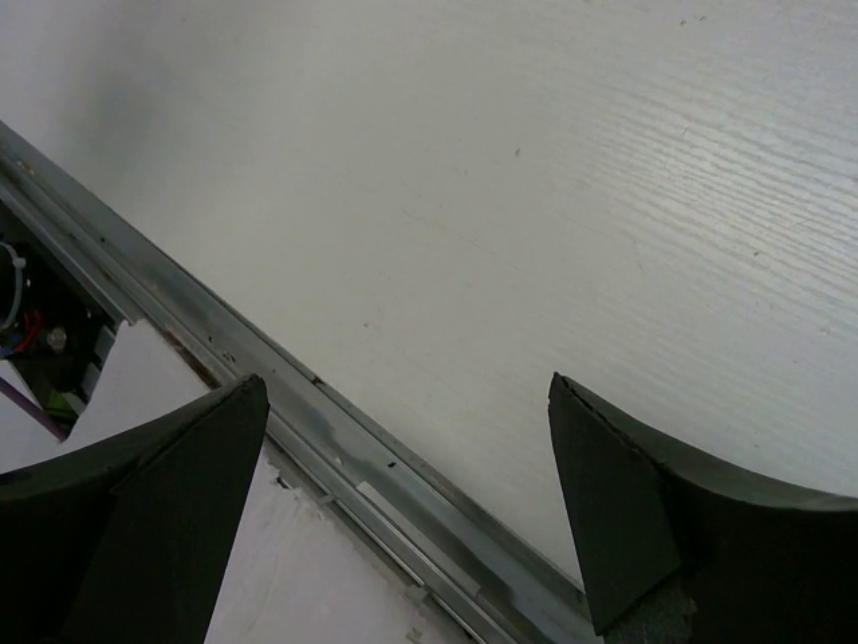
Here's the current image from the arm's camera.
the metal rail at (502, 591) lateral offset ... 0.04 m right
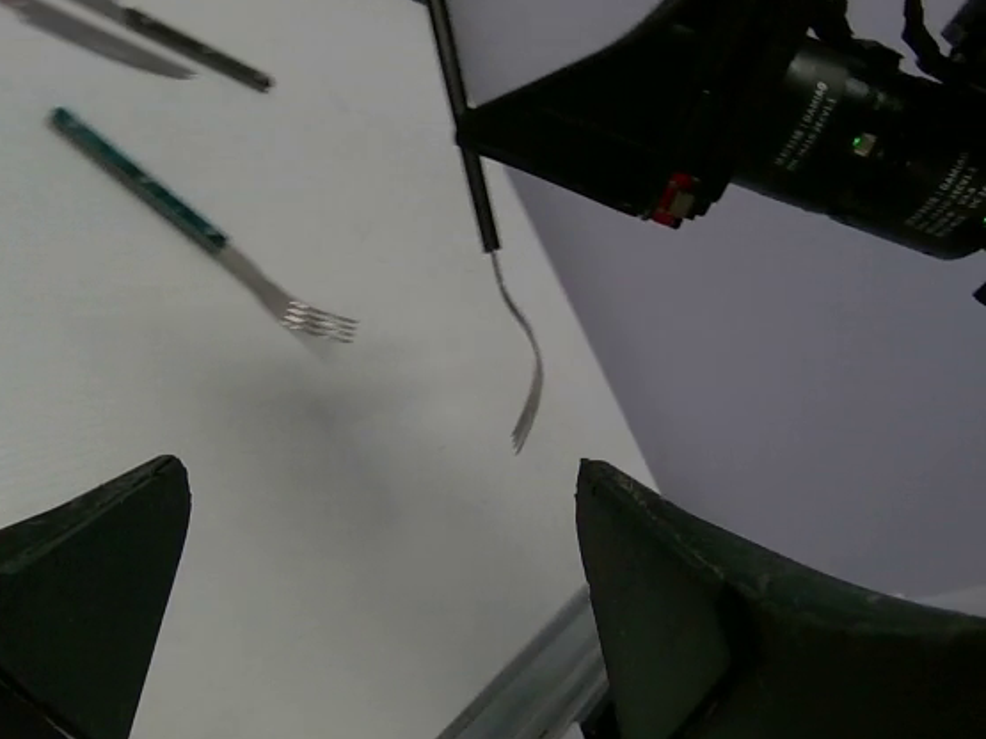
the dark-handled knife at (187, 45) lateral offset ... 0.15 m left
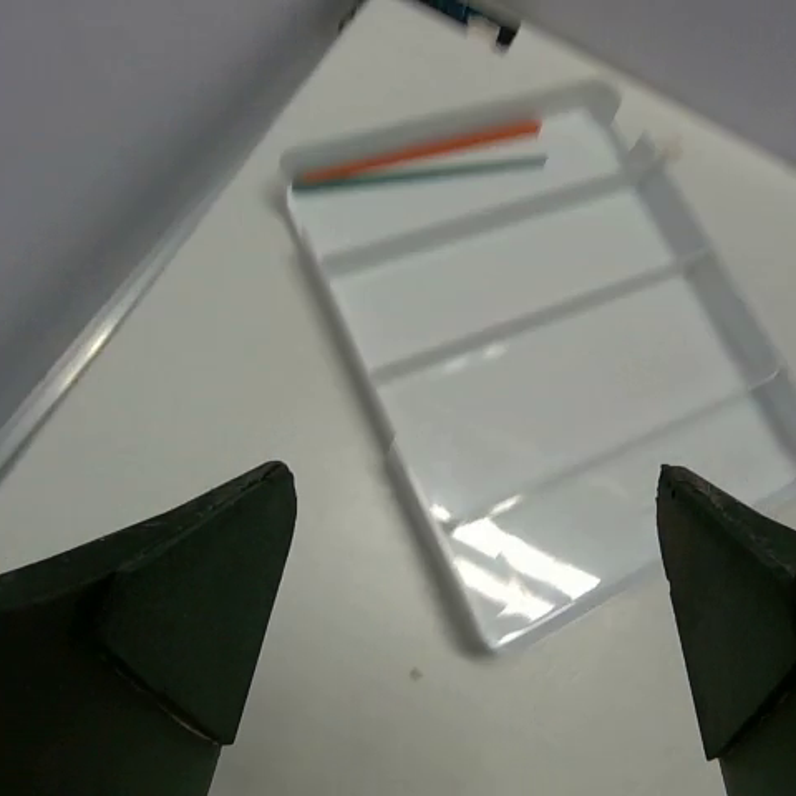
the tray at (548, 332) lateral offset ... 0.04 m right
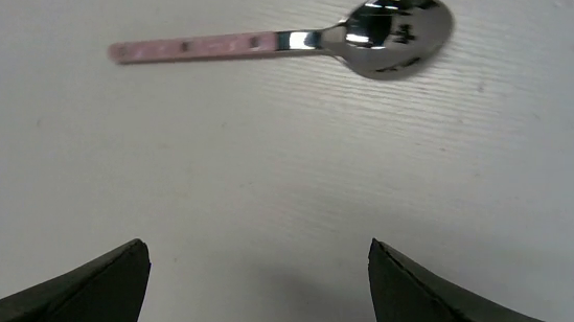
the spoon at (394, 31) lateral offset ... 0.07 m right
